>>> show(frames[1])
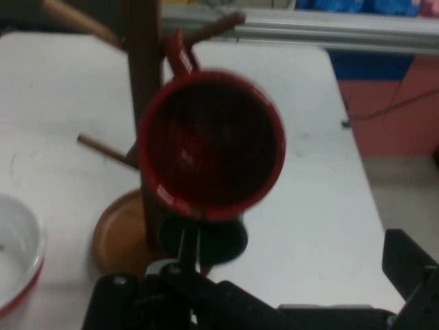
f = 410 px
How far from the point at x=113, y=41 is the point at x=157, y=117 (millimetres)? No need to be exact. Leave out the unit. 58
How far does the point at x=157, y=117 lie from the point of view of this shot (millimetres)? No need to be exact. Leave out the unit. 297
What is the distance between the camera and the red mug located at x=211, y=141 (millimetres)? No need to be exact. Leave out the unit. 359
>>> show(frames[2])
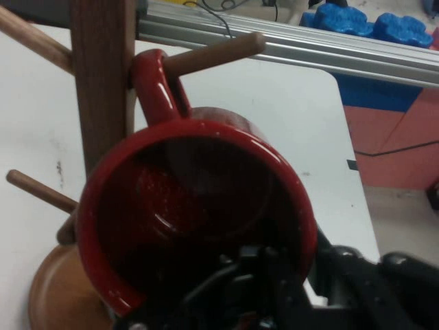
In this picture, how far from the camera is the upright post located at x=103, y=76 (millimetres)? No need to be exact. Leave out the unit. 175
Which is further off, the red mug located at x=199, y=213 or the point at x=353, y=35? point at x=353, y=35
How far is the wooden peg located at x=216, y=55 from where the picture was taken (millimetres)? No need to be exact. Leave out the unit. 171
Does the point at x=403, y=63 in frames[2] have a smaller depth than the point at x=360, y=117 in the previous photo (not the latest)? yes
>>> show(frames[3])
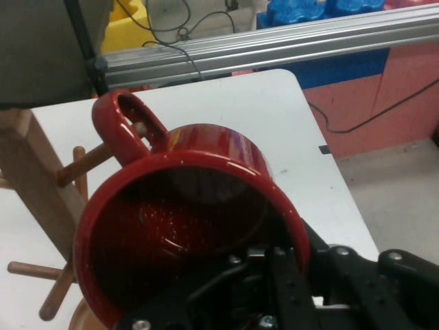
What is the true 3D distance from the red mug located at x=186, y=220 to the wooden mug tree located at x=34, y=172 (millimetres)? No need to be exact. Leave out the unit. 85
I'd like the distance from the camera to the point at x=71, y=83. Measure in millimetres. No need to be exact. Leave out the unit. 796
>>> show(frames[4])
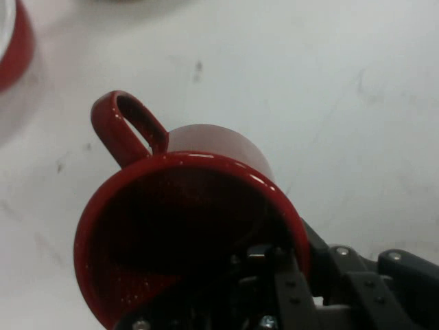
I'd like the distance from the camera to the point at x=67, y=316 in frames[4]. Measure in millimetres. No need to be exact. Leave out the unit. 372
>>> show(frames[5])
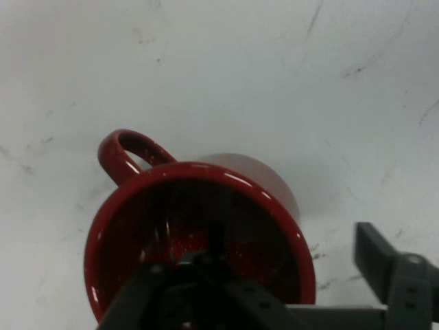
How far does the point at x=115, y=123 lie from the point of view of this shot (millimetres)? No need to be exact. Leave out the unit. 256
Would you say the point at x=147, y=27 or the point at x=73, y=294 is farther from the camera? point at x=73, y=294
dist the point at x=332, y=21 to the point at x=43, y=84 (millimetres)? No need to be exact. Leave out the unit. 176
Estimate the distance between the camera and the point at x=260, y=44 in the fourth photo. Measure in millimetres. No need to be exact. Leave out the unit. 363
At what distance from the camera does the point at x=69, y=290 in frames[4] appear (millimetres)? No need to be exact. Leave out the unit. 374
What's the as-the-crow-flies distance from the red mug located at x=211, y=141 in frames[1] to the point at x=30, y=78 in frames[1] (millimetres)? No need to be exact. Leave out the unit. 458
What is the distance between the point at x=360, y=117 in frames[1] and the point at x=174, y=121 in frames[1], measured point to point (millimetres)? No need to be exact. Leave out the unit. 1012
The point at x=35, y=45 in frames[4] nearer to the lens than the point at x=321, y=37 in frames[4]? no
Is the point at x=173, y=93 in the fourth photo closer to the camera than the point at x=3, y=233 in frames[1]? yes
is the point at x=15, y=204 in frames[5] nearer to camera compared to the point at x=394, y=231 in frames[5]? no
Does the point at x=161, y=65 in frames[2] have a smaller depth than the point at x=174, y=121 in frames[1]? yes
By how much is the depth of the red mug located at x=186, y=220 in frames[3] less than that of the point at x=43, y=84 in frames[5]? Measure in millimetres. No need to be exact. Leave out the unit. 46
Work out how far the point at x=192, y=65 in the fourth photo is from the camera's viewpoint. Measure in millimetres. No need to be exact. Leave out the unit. 374
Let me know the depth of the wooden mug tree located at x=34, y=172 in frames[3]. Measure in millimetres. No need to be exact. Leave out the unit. 223
